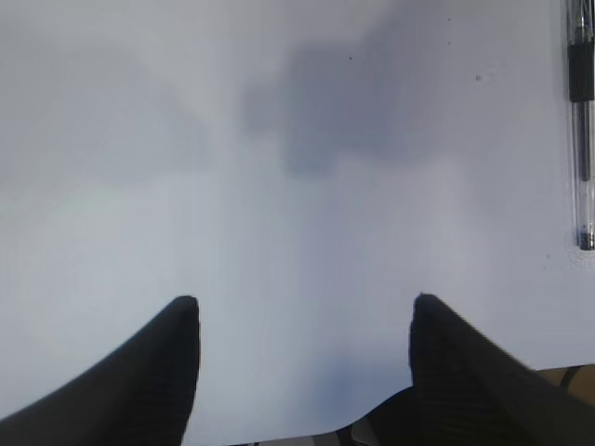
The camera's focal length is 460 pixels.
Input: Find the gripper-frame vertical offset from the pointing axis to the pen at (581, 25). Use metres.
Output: The gripper should go 0.075 metres up.
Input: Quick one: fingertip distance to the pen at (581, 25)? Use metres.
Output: I'd put it at 0.224 metres.
